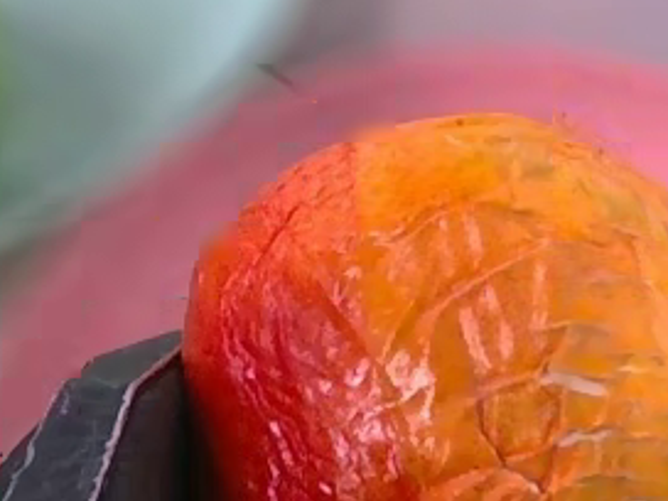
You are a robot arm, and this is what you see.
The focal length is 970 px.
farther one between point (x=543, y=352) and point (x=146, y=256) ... point (x=146, y=256)
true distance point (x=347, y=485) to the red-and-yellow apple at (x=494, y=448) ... 1.2cm
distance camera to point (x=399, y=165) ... 8.8cm
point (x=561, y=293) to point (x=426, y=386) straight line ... 1.3cm
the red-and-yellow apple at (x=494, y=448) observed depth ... 7.3cm
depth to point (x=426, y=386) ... 7.5cm
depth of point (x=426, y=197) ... 8.3cm
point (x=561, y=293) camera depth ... 7.7cm
